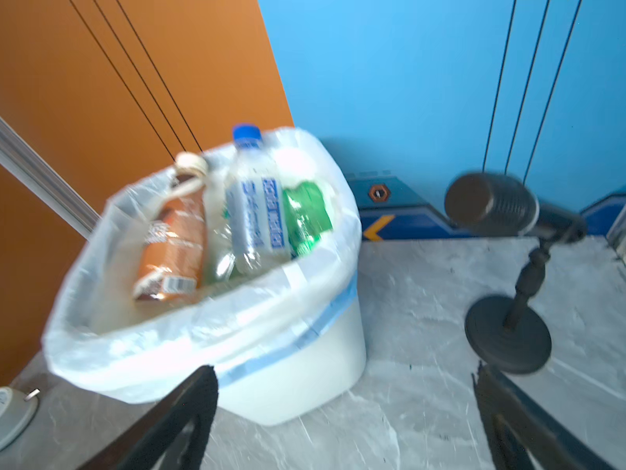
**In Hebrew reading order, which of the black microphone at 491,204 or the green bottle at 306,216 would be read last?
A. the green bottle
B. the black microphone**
A

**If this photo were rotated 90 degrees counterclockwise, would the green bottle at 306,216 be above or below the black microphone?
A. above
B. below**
B

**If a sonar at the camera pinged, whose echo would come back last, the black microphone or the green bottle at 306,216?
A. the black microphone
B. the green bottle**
B

